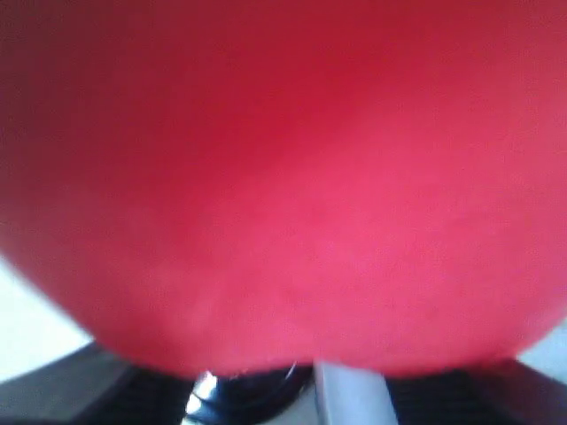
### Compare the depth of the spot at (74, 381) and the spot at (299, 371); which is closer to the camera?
the spot at (74, 381)

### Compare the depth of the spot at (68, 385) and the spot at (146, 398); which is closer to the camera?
the spot at (68, 385)

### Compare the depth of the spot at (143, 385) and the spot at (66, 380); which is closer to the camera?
the spot at (66, 380)

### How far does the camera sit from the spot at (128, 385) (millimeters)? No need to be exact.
85mm

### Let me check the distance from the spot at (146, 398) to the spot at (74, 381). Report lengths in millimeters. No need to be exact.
32mm

